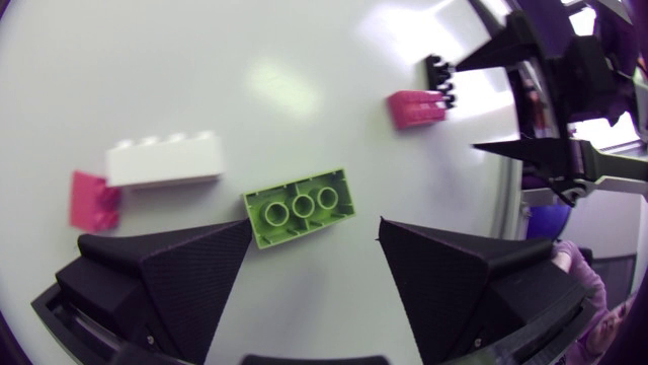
What's nearer the camera in this picture, the spot at (x=450, y=120) or the lime-green large brick located at (x=300, y=206)? Answer in a sentence. The lime-green large brick located at (x=300, y=206) is in front.
How far is the white large brick located at (x=166, y=160) from me, looking through this camera (cm)? Tell me briefly. 9.7 centimeters from the camera.
Can you tell me which is farther away, the spot at (x=410, y=295) or the spot at (x=255, y=295)? Tell me briefly. Farther: the spot at (x=255, y=295)
The spot at (x=294, y=23) and the spot at (x=247, y=265): which of them is farther from the lens? Answer in a sentence. That would be the spot at (x=294, y=23).
please estimate depth for the spot at (x=288, y=29)
Report lengths in cm. Tell me briefly. Estimated at 16.8 centimeters.
Can you tell if the spot at (x=319, y=164) is more than 12 centimeters away from the camera? True or false? True
